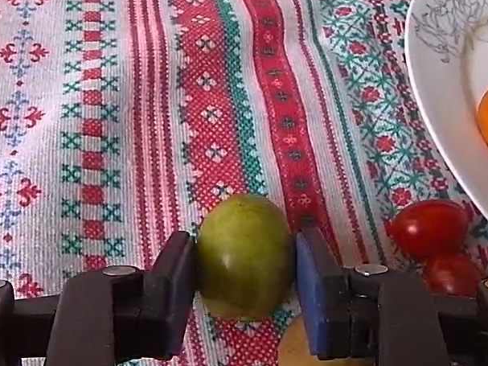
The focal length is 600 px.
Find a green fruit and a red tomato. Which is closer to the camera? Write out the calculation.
Green fruit: at (242, 243), depth: about 13.9 cm
Red tomato: at (425, 228), depth: about 18.4 cm
Compare the depths: 13.9 < 18.4
Answer: green fruit
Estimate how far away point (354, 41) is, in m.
0.243
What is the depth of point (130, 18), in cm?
22.5
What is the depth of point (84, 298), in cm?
9.0
